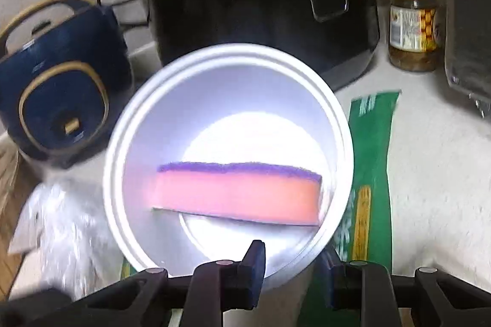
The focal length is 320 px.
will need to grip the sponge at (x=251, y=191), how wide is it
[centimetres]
2.7 cm

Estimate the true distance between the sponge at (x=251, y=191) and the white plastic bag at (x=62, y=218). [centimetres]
16.7 cm

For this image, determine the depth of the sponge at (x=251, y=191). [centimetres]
14.8 cm

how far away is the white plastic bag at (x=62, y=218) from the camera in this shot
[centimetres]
19.8 cm

